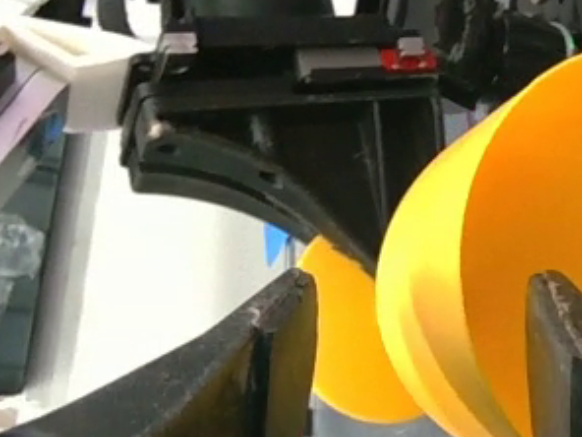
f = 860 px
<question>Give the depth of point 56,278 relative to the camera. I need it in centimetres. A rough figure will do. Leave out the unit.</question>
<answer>243</answer>
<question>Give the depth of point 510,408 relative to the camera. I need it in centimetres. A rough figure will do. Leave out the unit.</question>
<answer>17</answer>
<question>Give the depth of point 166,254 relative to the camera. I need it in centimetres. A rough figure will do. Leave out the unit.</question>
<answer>257</answer>
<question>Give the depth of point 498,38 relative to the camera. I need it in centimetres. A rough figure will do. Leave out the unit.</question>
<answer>49</answer>
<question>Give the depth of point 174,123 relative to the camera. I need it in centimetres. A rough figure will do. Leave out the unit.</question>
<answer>27</answer>
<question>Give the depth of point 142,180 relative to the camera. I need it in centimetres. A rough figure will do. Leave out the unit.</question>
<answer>30</answer>
